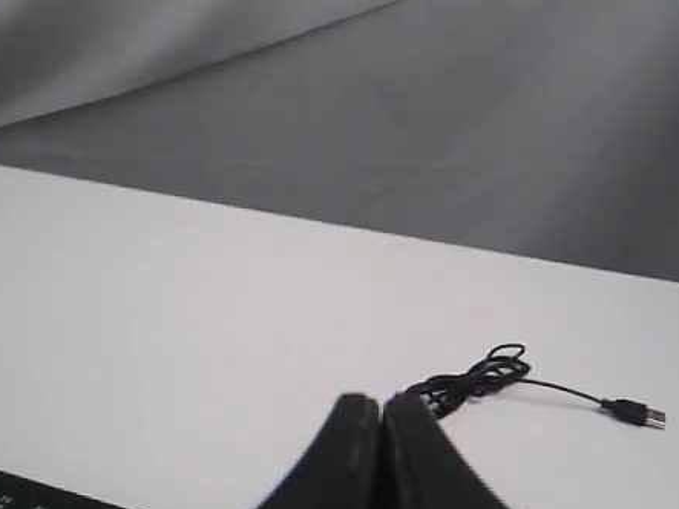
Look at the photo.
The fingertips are 226 millimetres off the table.
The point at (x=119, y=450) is 0 millimetres above the table.
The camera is 315 millimetres above the table.
